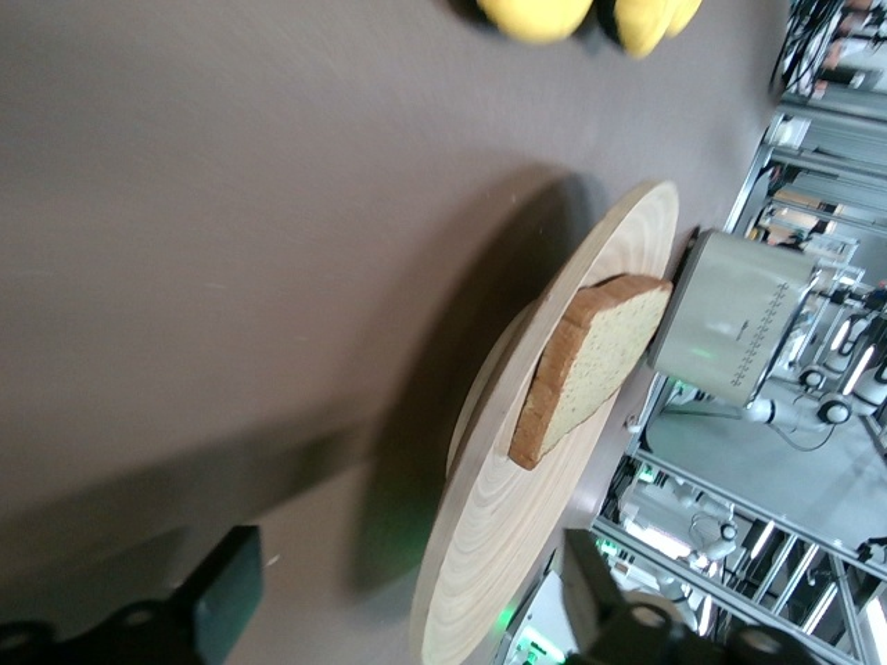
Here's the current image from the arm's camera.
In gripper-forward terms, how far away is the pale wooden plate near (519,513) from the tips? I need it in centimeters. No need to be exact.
Looks like 20 centimeters.
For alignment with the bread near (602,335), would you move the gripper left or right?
Confirmed: right.
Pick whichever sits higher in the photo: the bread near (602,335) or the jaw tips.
In the photo, the bread near (602,335) appears higher than the jaw tips.
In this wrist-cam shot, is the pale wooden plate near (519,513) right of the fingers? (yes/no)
Yes
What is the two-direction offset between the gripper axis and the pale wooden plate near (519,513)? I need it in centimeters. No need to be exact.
Move 6 centimeters to the right and 8 centimeters down.
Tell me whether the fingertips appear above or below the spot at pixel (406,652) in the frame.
The fingertips appear above the spot at pixel (406,652) in the frame.
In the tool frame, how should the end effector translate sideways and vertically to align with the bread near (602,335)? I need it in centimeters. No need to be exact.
The alignment correction needed for the bread near (602,335) in the end effector's frame is 8 centimeters to the right and 6 centimeters up.
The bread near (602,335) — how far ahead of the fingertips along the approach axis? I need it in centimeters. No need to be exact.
9 centimeters in the pointing direction.
